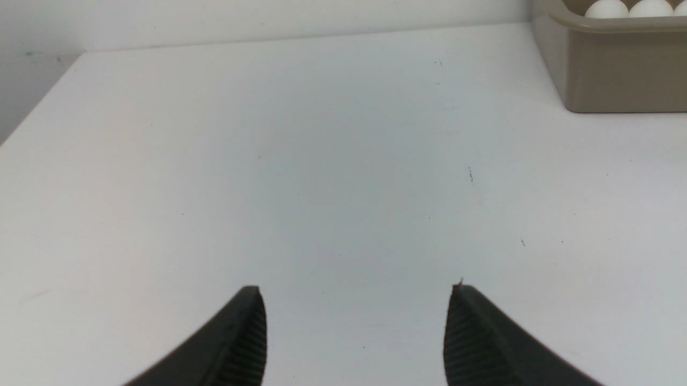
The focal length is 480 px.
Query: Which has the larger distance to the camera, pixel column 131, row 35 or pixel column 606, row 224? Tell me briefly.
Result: Pixel column 131, row 35, it's more distant.
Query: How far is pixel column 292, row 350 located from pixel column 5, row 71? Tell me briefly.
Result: It's about 21.2 in.
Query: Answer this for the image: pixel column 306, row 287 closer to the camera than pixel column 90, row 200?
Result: Yes.
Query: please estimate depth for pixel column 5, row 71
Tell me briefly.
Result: Close to 22.5 in.
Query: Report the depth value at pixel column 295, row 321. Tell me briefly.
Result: Estimated at 10.8 in.
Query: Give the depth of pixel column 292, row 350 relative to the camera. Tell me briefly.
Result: Its depth is about 10.3 in.
